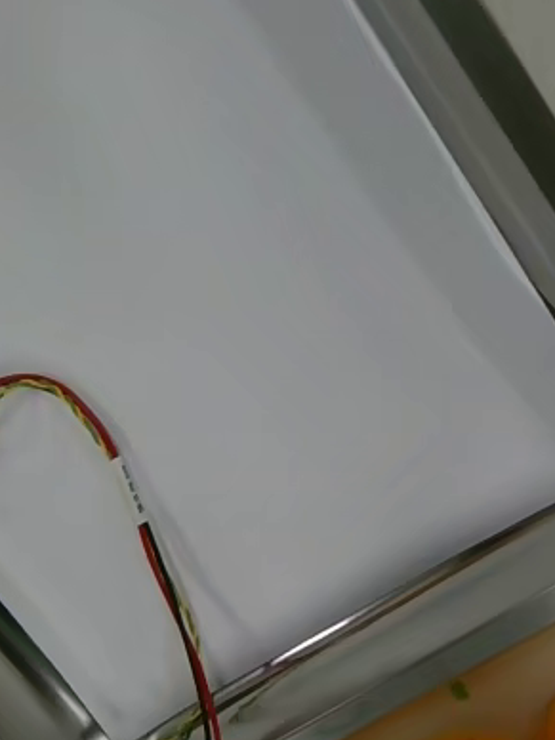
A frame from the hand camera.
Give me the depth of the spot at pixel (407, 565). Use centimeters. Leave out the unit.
24.8

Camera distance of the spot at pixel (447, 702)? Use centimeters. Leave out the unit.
26.4

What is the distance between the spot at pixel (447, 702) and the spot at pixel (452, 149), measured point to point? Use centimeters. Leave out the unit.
18.9

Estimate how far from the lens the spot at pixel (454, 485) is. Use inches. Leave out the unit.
9.5

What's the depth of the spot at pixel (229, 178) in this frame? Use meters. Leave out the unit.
0.226

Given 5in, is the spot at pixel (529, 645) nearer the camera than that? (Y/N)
N

